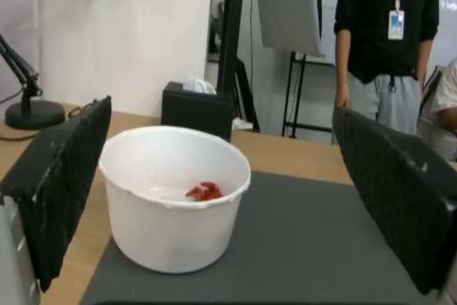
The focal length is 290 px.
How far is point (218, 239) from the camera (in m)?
0.40
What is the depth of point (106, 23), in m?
0.90
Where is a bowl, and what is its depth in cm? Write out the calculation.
Position in the image: (170, 233)
Opposite edges: (104, 176), (234, 220)
Apparent size = sqrt((234 - 104)**2 + (220 - 176)**2) = 137 px
True size ~ 18.6 cm
Distance from the camera = focal length * true size / apparent size = 290 * 18.6 / 137 = 39.4 cm
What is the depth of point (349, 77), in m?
1.73
